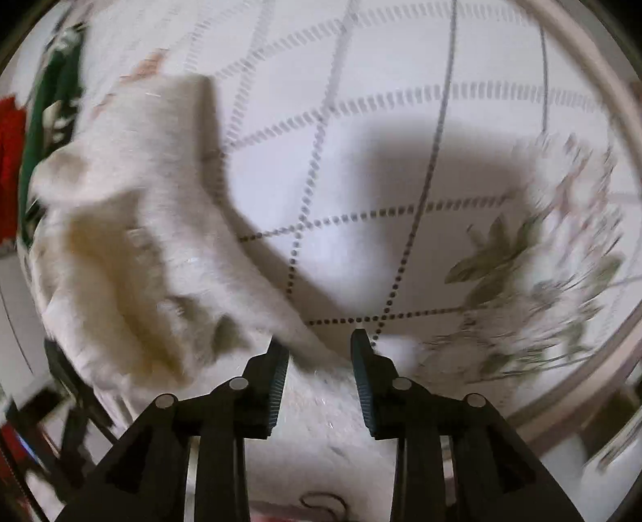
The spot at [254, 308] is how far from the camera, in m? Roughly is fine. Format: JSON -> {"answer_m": 0.11}
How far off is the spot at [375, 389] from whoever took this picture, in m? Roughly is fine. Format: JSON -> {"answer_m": 0.07}
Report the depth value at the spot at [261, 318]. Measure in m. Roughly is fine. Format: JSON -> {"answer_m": 0.11}
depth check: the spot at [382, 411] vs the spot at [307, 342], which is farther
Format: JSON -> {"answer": "spot at [307, 342]"}
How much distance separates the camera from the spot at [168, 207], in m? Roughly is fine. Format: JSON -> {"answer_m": 0.11}
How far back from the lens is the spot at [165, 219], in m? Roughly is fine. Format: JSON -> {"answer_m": 0.11}
